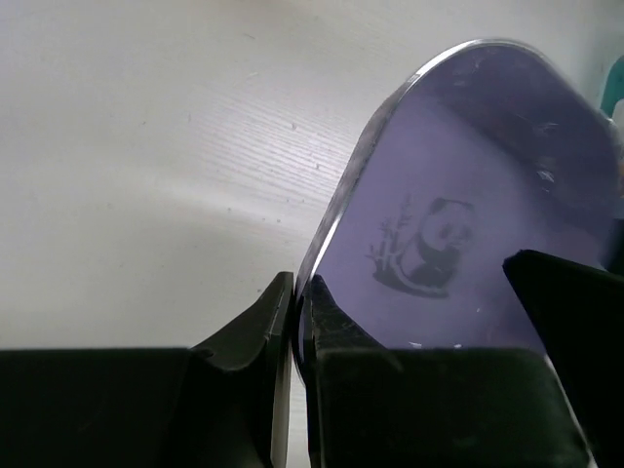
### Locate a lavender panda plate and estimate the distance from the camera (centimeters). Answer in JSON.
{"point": [458, 194], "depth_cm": 16}

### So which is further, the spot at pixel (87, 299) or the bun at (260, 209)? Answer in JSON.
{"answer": null}

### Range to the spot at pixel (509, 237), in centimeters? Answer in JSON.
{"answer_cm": 18}

